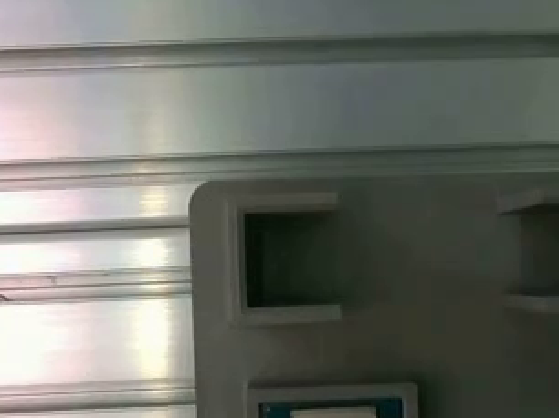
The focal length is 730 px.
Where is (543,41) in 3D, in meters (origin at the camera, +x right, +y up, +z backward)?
(0.095, 0.060, -0.265)

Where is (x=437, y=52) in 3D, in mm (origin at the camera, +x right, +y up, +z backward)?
(56, 55, -264)

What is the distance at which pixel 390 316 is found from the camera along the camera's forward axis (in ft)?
0.819

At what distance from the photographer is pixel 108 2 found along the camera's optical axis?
0.857ft

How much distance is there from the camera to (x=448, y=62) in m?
0.263

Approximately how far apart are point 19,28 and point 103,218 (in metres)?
0.072

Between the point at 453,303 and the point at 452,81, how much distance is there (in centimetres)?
7.9

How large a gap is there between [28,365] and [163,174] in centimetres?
8.3

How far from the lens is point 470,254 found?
25.2 centimetres

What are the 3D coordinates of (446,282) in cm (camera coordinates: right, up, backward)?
(5.8, -2.6, -25.1)

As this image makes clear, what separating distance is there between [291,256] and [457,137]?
74mm

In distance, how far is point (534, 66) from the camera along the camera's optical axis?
0.264 meters

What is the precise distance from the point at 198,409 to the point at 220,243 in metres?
0.058

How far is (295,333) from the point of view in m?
0.248

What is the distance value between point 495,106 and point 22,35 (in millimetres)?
169

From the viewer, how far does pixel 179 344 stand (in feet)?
0.832

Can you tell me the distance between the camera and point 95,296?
256mm

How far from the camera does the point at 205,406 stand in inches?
9.68
